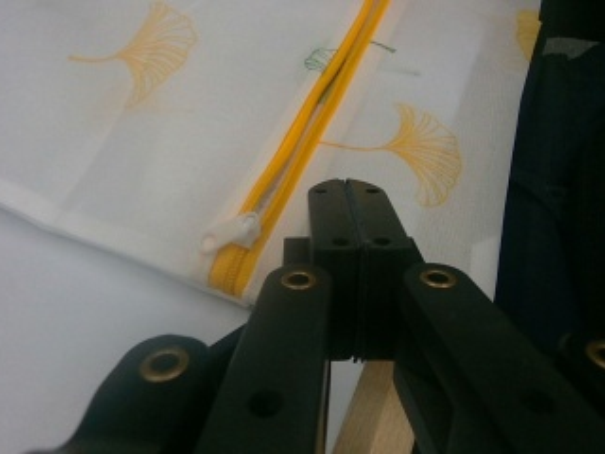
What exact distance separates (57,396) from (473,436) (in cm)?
12.6

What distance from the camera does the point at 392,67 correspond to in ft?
0.67

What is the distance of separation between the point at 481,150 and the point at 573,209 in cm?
9.5

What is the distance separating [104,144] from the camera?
17.1 cm

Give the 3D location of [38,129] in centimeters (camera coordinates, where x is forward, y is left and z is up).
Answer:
(17.8, 11.3, 4.2)

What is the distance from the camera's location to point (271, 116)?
7.08 inches

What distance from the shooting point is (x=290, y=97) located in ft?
0.61

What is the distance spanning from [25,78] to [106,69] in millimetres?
39

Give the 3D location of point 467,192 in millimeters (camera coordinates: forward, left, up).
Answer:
(162, -66, 14)

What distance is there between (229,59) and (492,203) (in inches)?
5.46

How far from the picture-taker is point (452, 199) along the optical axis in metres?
0.16

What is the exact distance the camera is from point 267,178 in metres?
0.16

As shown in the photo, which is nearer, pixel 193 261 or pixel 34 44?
pixel 193 261

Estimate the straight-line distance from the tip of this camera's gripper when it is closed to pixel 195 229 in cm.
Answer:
6.2

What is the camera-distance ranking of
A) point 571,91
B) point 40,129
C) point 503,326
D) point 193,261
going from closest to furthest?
point 503,326 < point 193,261 < point 40,129 < point 571,91

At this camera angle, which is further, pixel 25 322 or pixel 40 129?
pixel 40 129

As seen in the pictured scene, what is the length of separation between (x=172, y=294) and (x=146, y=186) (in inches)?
1.72

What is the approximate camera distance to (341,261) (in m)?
0.07

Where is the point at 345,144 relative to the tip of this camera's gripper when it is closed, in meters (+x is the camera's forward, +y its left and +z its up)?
(0.062, -0.005, 0.037)

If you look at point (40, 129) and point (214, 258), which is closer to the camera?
point (214, 258)

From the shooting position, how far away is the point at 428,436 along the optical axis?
0.198ft

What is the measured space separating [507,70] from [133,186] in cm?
18.8

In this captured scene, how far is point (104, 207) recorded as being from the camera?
0.503 feet

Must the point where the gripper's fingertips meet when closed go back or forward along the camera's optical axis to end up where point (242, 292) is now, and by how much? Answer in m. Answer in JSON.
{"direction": "forward", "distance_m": 0.023}

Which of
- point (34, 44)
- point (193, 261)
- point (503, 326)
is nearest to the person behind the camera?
point (503, 326)

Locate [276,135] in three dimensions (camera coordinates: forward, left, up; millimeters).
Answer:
(173, 11, 38)

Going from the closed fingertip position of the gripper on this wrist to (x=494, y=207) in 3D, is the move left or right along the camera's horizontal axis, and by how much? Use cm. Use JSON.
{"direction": "right", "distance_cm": 6.2}
